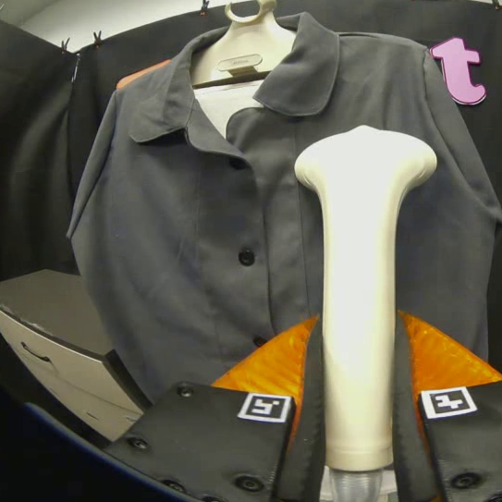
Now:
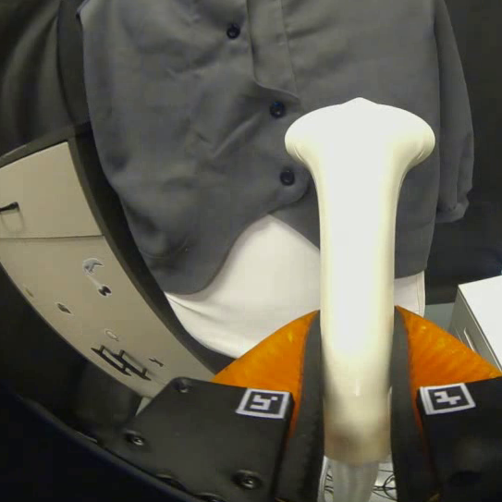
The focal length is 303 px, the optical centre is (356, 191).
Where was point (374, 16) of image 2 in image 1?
hidden
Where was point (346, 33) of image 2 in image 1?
hidden
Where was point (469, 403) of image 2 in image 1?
on the gripper
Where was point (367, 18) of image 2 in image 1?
hidden
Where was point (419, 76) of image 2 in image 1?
hidden
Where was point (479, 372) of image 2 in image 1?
on the gripper
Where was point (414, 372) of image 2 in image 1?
on the gripper
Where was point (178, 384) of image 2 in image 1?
on the gripper
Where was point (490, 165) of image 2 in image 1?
out of view
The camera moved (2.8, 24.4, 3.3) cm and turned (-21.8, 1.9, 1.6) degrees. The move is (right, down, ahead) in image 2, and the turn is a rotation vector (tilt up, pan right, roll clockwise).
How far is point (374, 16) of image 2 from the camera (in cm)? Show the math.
Match in image 1: hidden, so can't triangulate
Depth ≈ 25.1 cm
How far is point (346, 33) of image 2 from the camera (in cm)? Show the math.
Match in image 1: hidden, so can't triangulate
Depth ≈ 25.9 cm
